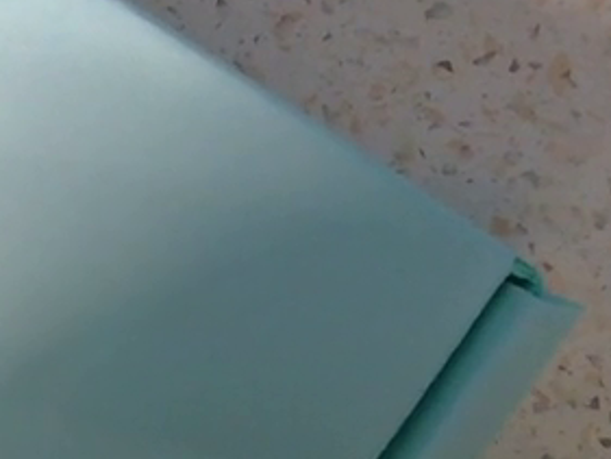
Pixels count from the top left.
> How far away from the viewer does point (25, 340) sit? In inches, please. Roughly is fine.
about 3 in
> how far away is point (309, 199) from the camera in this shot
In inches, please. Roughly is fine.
about 3 in
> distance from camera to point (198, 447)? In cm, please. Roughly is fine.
about 9 cm
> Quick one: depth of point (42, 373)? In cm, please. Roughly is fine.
about 9 cm
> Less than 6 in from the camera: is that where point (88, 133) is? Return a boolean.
true
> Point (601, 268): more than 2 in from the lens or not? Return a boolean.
true
